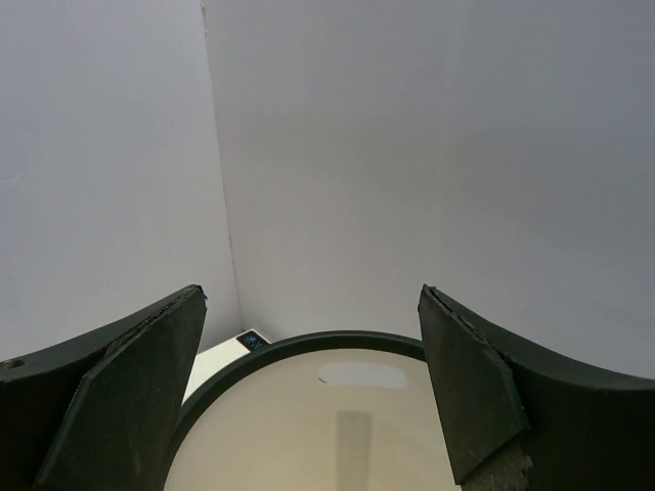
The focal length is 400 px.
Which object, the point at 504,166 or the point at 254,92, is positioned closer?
the point at 504,166

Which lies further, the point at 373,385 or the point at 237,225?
the point at 237,225

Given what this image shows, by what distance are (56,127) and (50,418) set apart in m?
0.512

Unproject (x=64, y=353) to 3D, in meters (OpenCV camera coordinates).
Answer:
(-0.056, 0.022, 0.084)

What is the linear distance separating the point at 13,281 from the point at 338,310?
0.396 meters

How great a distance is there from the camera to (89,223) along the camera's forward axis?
51.8 cm

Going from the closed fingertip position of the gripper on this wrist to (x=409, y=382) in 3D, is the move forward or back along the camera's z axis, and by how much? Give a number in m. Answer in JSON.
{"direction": "forward", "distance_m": 0.113}

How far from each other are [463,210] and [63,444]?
0.321m

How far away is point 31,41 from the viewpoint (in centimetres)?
42.9

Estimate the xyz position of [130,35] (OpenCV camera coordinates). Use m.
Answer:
(-0.244, -0.267, 0.489)

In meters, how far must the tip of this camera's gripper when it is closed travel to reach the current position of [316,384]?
0.146

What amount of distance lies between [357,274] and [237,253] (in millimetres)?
275

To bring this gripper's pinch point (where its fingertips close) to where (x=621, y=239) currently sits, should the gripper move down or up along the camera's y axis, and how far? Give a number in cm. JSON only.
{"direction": "up", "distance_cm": 2.4}

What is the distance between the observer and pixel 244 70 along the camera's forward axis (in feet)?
1.688

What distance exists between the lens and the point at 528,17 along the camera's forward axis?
10.40 inches

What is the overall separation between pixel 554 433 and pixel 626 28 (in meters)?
0.267

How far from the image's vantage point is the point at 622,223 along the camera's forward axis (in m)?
0.255

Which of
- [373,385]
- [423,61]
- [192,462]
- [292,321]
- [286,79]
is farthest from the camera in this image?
[292,321]

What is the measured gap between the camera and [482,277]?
342 millimetres

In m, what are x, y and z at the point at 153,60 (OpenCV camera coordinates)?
(-0.227, -0.247, 0.514)

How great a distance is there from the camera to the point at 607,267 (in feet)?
0.881

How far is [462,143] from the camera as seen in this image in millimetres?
324

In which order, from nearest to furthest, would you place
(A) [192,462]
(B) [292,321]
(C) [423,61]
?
(A) [192,462], (C) [423,61], (B) [292,321]

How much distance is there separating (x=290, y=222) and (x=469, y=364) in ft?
1.473

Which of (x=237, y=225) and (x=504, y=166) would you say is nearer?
(x=504, y=166)

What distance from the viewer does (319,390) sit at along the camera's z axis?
0.277 meters

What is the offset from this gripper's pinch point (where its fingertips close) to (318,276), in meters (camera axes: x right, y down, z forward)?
(-0.005, 0.016, 0.370)
